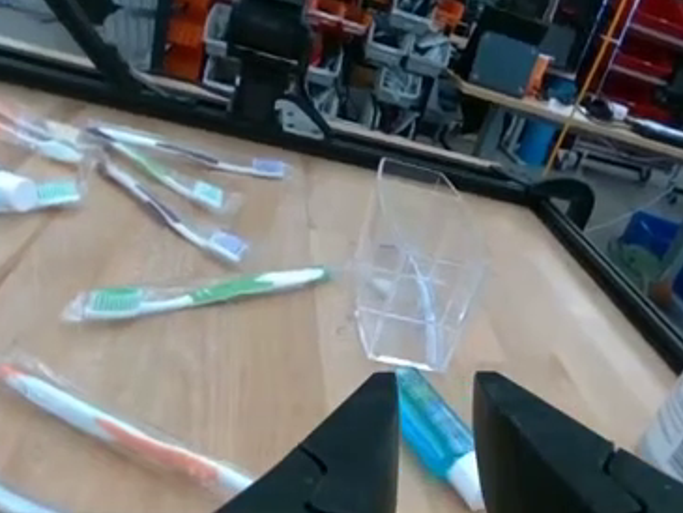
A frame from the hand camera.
For this image, determine the depth of the tube at (433, 433). In cm, please. Answer in JSON. Answer: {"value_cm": 30.8}
For this image, determine the depth of the spot at pixel (156, 128). In cm, please. Answer in JSON. Answer: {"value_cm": 67.1}
For this image, determine the depth of the spot at pixel (644, 454). In cm, please. Answer in JSON. Answer: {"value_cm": 34.7}
For this image, determine the depth of the spot at pixel (249, 478). In cm, please. Answer in JSON. Answer: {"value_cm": 26.4}
For this image, determine the depth of the spot at pixel (663, 285). In cm, please. Answer in JSON. Answer: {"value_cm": 285.5}
